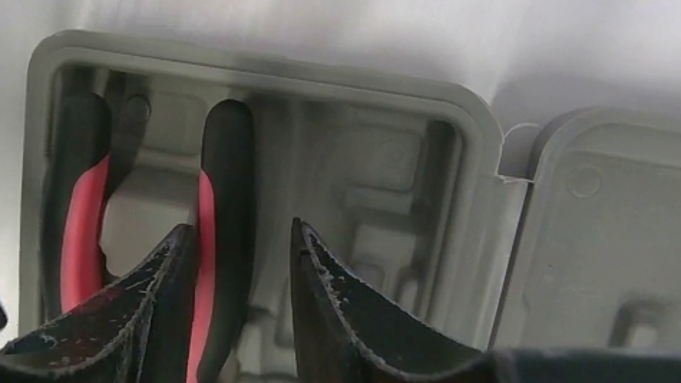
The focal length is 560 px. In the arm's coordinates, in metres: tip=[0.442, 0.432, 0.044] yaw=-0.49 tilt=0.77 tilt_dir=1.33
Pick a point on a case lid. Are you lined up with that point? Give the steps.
Case lid: at (617, 225)
Spot straight below the gripper: (243, 234)
Offset right in the picture ≈ 0.096 m
Offset up in the picture ≈ 0.003 m
Picture right, in the arm's axes = (cos(yaw), sin(yaw)) = (cos(-0.49), sin(-0.49)) = (0.882, -0.471)
Picture up, in the arm's axes = (-sin(yaw), cos(yaw)) = (0.471, 0.882)
Move = offset right * picture right + offset up * picture up = 0.096 * (0.882, -0.471) + 0.003 * (0.471, 0.882) = (0.086, -0.043) m
Target = tip + move = (0.442, 0.432) + (0.086, -0.043) = (0.528, 0.389) m
Length of the move = sqrt(0.086^2 + (-0.043)^2) = 0.096 m
Lined up (within 0.02 m)? 0.096 >= 0.02, so no
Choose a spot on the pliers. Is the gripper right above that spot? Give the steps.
Pliers: at (227, 182)
Spot straight below the gripper: (243, 234)
Offset right in the picture ≈ -0.003 m
Offset up in the picture ≈ 0.014 m
Picture right, in the arm's axes = (cos(yaw), sin(yaw)) = (cos(-0.49), sin(-0.49)) = (0.882, -0.471)
Picture up, in the arm's axes = (-sin(yaw), cos(yaw)) = (0.471, 0.882)
Move = offset right * picture right + offset up * picture up = -0.003 * (0.882, -0.471) + 0.014 * (0.471, 0.882) = (0.004, 0.014) m
Target = tip + move = (0.442, 0.432) + (0.004, 0.014) = (0.446, 0.446) m
Length of the move = sqrt(0.004^2 + 0.014^2) = 0.015 m
Lined up (within 0.02 m)? 0.015 < 0.02, so yes
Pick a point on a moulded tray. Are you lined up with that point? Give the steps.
Moulded tray: at (373, 168)
Spot straight below the gripper: (243, 234)
Offset right in the picture ≈ 0.033 m
Offset up in the picture ≈ 0.017 m
Picture right, in the arm's axes = (cos(yaw), sin(yaw)) = (cos(-0.49), sin(-0.49)) = (0.882, -0.471)
Picture up, in the arm's axes = (-sin(yaw), cos(yaw)) = (0.471, 0.882)
Move = offset right * picture right + offset up * picture up = 0.033 * (0.882, -0.471) + 0.017 * (0.471, 0.882) = (0.037, -0.001) m
Target = tip + move = (0.442, 0.432) + (0.037, -0.001) = (0.479, 0.431) m
Length of the move = sqrt(0.037^2 + (-0.001)^2) = 0.037 m
Lined up (within 0.02 m)? 0.037 >= 0.02, so no
